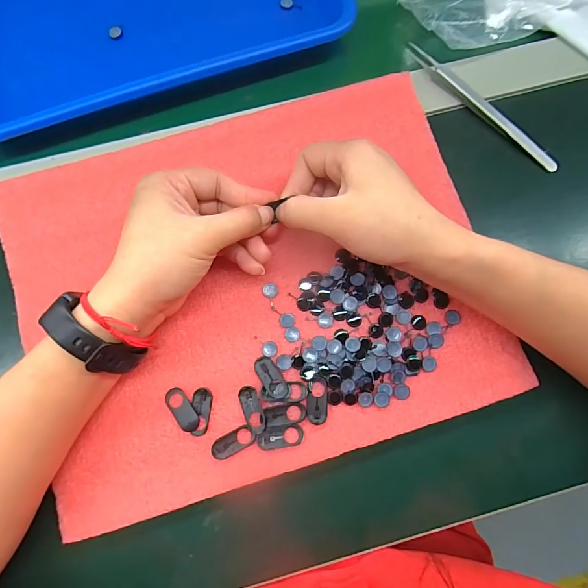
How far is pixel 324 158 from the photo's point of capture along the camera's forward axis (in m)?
0.235

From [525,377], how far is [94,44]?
1.451ft

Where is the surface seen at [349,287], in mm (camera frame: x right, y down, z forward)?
(41, -5, 272)

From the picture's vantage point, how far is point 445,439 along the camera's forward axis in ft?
1.174

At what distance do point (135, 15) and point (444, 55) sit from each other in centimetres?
27.6

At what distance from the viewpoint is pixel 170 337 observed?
10.52 inches

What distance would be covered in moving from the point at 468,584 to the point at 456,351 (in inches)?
5.43

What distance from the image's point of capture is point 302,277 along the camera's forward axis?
0.275m

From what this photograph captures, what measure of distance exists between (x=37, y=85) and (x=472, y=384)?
1.360ft

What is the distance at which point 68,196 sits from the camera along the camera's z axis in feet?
0.927

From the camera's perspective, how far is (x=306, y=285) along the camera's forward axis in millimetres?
273

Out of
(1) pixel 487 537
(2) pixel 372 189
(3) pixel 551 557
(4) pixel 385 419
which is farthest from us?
(1) pixel 487 537

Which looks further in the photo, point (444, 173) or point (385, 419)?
point (444, 173)

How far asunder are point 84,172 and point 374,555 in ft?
1.144

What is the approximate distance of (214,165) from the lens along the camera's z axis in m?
0.285

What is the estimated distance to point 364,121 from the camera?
0.964 ft

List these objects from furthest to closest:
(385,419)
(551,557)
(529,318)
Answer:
(551,557) > (385,419) > (529,318)

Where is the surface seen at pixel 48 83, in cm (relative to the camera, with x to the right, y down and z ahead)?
(-20.3, -17.4, 30.5)

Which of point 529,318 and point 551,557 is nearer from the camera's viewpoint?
point 529,318

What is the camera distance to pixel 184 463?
25.3 cm

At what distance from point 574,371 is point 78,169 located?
388mm

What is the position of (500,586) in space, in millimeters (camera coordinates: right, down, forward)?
(114, 161, 204)
